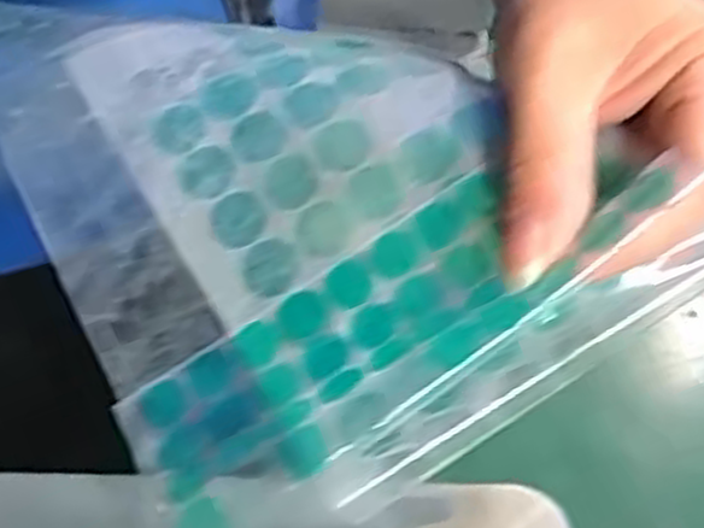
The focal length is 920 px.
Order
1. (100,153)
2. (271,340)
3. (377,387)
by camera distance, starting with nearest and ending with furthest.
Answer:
1. (377,387)
2. (271,340)
3. (100,153)

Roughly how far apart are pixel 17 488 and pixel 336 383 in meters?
0.113

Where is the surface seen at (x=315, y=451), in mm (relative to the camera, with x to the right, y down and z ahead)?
(-8, 42, 205)

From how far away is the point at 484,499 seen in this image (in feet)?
0.861

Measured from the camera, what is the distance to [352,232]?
226 millimetres

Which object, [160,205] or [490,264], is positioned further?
[160,205]

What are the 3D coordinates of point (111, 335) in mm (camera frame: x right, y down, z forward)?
(-59, 18, 234)

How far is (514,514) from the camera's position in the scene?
262 mm

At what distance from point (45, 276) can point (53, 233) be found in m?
0.283

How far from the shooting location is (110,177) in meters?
0.247

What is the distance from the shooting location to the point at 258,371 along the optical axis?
22.0 centimetres

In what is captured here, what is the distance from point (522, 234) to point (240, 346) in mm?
74

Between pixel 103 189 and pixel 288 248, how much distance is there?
5.4cm

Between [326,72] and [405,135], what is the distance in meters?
0.030

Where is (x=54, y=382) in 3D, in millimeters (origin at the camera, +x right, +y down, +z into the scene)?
(-156, 63, 500)

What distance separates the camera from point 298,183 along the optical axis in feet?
0.776

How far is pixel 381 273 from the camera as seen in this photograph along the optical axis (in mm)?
220

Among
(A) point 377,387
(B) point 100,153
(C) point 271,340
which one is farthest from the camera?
(B) point 100,153

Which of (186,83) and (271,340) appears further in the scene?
(186,83)

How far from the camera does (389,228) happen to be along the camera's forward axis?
0.222 meters

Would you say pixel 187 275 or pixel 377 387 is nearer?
pixel 377 387

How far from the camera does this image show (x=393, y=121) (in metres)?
0.235
